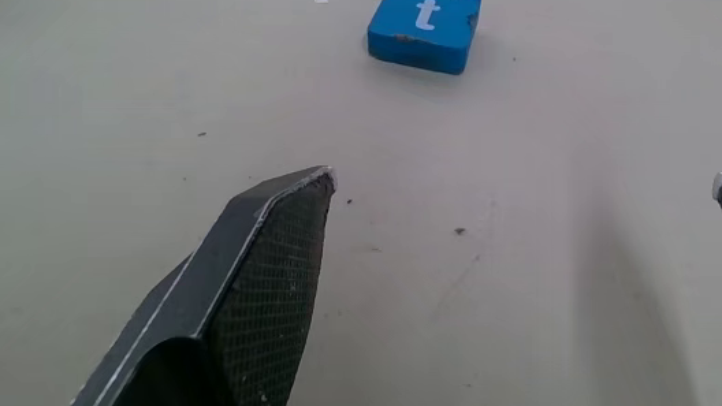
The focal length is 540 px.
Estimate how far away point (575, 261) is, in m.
0.121
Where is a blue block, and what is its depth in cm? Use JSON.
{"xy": [424, 28], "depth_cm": 16.1}
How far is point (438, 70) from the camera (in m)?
0.161
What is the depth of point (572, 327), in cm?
11.0
